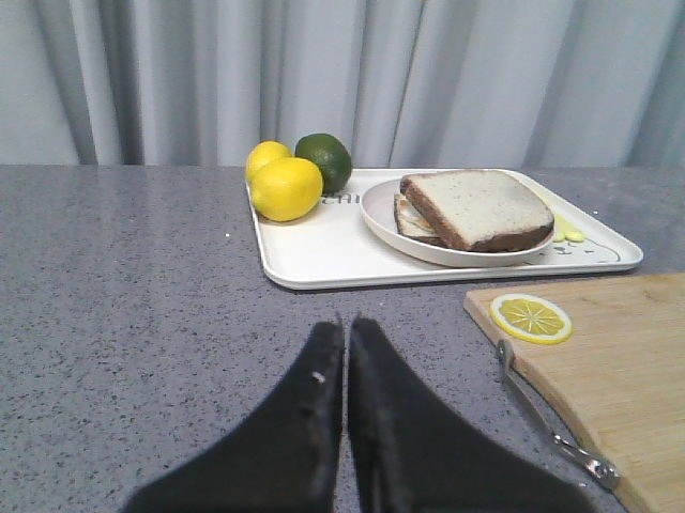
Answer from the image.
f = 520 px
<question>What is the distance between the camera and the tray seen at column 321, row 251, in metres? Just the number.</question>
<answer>0.492</answer>
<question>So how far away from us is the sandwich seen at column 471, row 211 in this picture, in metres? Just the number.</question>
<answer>0.493</answer>
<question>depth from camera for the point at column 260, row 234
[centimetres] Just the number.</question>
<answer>48.3</answer>
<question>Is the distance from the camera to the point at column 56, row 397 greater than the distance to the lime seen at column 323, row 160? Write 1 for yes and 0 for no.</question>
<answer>0</answer>
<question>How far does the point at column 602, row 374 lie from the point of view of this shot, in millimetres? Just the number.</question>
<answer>342</answer>
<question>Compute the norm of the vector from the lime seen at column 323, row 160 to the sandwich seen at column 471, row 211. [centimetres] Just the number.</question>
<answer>17.9</answer>
